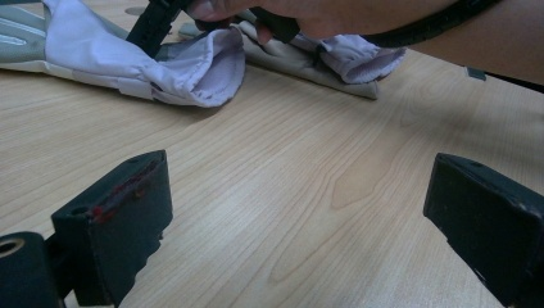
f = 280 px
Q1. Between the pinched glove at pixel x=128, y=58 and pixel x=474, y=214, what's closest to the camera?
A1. pixel x=474, y=214

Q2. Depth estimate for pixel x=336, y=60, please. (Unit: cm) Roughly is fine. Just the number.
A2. 27

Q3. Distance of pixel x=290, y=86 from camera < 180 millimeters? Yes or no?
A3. No

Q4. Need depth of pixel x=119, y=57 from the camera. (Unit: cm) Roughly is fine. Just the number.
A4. 21

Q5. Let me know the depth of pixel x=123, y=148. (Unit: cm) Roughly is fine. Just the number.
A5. 18

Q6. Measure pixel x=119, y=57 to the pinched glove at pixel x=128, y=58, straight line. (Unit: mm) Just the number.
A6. 7

